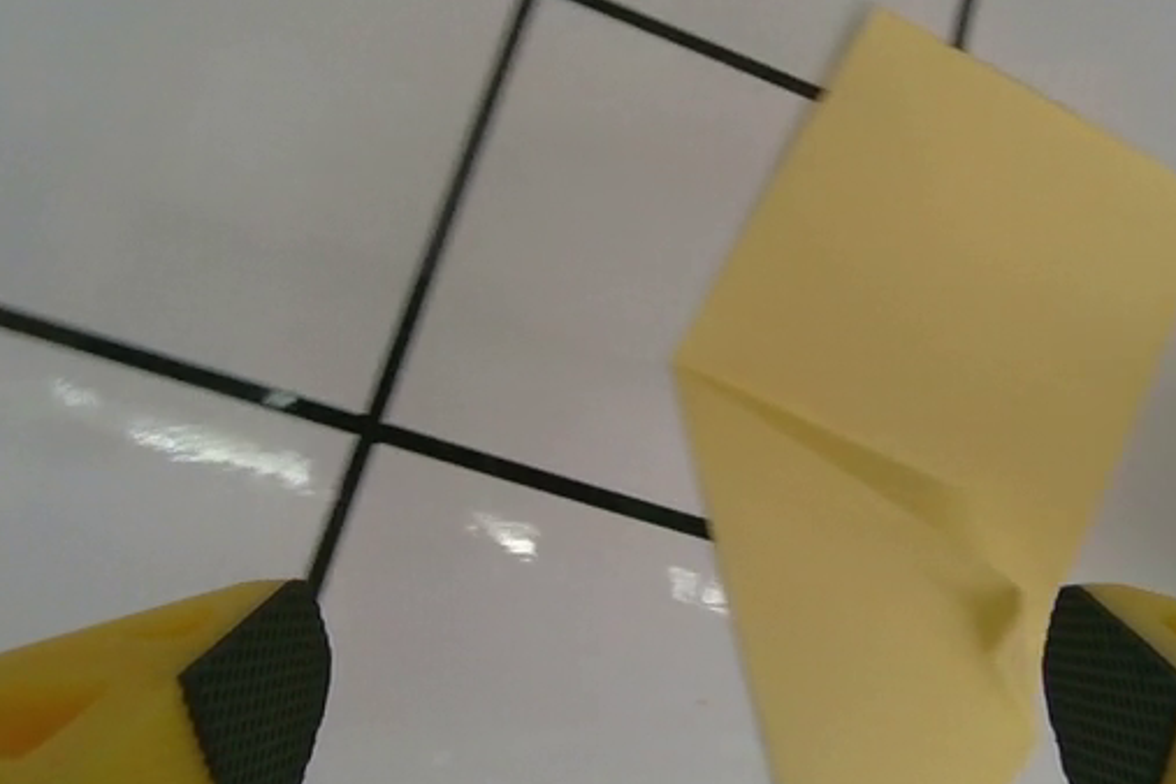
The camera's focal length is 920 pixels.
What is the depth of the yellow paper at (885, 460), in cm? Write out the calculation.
True size: about 16.7 cm
Edges: (775, 773), (1019, 84)
Size in pixels = sqrt((1019 - 775)^2 + (773 - 84)^2) = 731 px
Distance from the camera = focal length * true size / size in pixels = 920 * 16.7 / 731 = 21.0 cm
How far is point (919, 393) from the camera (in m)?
0.20
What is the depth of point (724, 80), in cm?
20.5
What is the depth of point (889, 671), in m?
0.19
